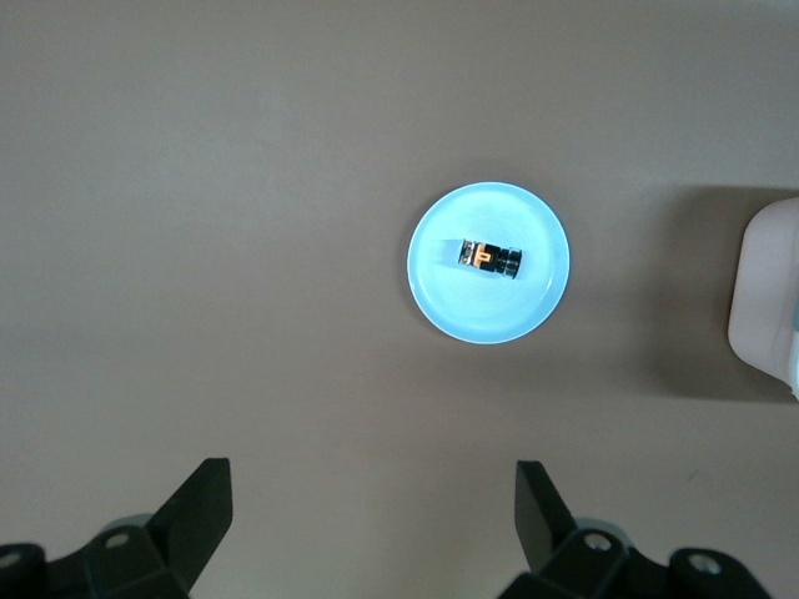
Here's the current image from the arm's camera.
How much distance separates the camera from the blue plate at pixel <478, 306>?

Around 577 mm.

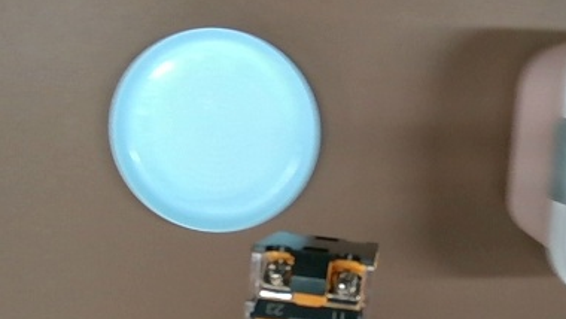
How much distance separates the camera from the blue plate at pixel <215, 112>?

Around 534 mm.

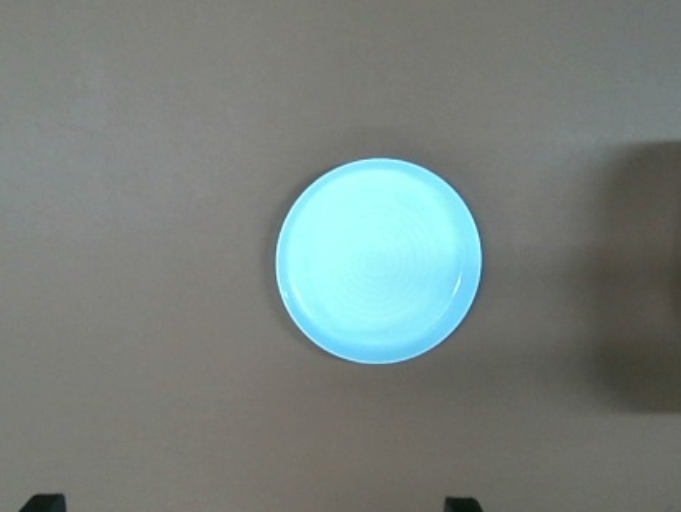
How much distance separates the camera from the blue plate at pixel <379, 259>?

Around 588 mm.

